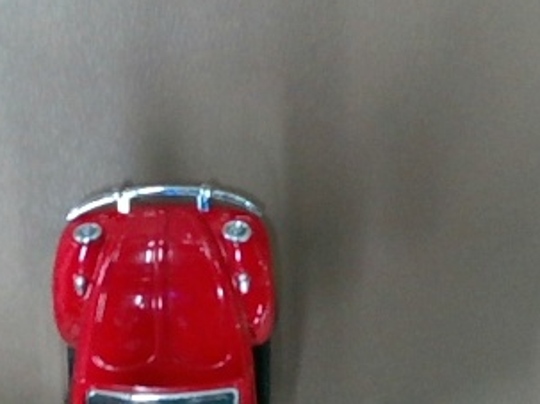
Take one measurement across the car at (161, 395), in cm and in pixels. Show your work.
True size ~ 3.7 cm
Opposite edges: (70, 395), (262, 395)
Size in pixels = 262 - 70 = 192 px
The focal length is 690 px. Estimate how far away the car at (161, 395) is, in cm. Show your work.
Distance from the camera = focal length * true size / size in pixels = 690 * 3.7 / 192 = 13.3 cm
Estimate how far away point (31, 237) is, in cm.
15.4
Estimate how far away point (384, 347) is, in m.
0.16
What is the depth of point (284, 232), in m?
0.16
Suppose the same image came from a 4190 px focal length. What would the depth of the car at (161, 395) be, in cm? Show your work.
Distance from the camera = focal length * true size / size in pixels = 4190 * 3.7 / 192 = 80.7 cm
